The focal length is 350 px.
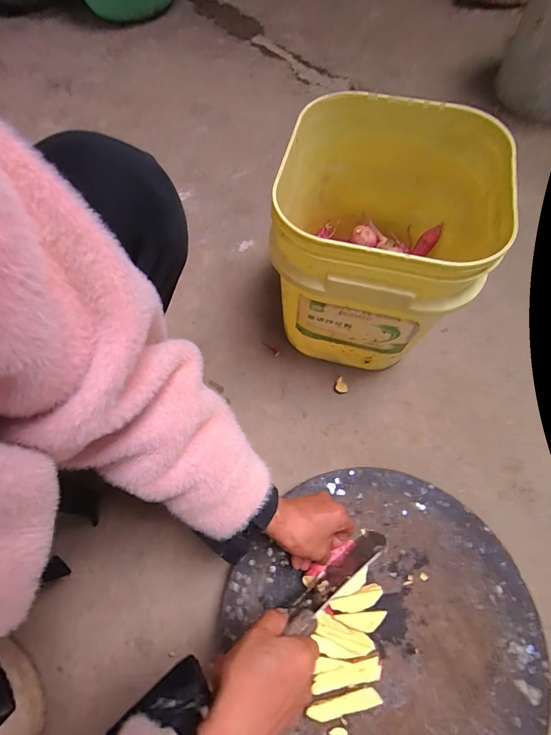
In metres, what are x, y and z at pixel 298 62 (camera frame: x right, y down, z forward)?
(0.059, -0.788, 0.913)

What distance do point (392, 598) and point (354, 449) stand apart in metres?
0.188

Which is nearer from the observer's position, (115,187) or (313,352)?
(115,187)

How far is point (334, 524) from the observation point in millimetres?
386

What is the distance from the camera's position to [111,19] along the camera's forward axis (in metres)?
1.000

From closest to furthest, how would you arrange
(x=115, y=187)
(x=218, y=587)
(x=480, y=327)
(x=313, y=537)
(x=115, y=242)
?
(x=115, y=242) < (x=115, y=187) < (x=313, y=537) < (x=218, y=587) < (x=480, y=327)

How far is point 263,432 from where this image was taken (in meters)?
0.538

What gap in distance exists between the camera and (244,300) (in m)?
0.649

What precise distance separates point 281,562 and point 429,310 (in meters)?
0.346

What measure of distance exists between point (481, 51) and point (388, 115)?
0.846m

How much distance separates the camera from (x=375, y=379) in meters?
0.572

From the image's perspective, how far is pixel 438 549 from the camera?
1.440ft

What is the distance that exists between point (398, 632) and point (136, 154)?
541 millimetres

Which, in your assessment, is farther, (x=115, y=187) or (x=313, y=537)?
(x=313, y=537)

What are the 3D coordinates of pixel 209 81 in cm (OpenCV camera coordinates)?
(-16.5, -71.2, 88.1)

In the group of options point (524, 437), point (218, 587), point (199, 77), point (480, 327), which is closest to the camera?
point (218, 587)

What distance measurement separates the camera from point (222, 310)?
641 mm

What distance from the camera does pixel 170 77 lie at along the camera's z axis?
89.8cm

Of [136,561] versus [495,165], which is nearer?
[495,165]

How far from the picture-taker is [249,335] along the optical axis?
61.2 cm

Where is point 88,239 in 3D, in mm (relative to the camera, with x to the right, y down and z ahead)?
(-101, -69, 191)

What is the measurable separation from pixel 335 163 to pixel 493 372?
41.7 cm

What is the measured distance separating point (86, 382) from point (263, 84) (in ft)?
3.347
